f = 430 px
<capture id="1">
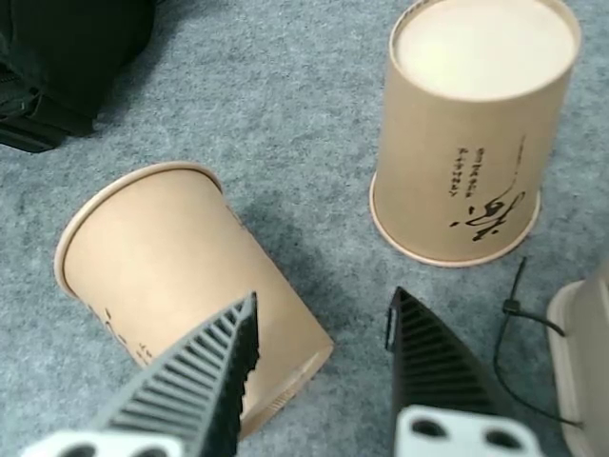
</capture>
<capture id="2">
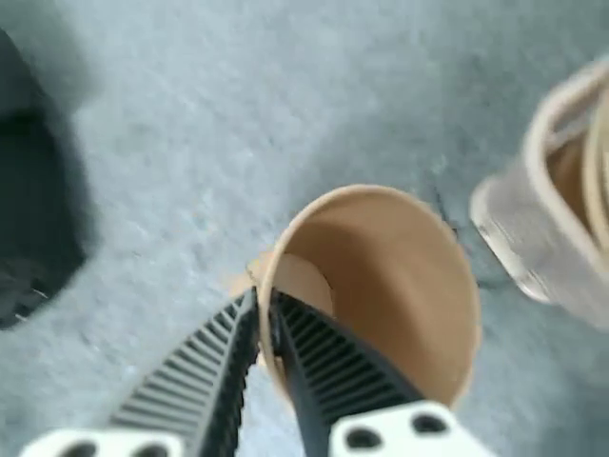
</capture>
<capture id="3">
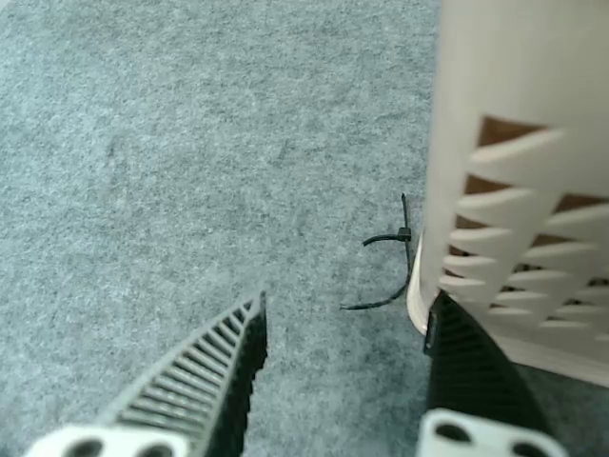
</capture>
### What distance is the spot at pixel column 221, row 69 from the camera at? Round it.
~11 inches

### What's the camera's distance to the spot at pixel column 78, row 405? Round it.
~7 inches

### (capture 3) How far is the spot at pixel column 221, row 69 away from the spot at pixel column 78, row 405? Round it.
~8 inches

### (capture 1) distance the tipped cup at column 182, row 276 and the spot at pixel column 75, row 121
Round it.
~7 inches

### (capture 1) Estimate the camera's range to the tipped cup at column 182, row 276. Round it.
~6 inches

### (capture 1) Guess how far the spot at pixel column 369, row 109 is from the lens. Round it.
~9 inches

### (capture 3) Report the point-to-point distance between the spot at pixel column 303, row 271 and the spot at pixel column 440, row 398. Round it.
~5 inches

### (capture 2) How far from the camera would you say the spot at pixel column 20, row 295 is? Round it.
~13 inches

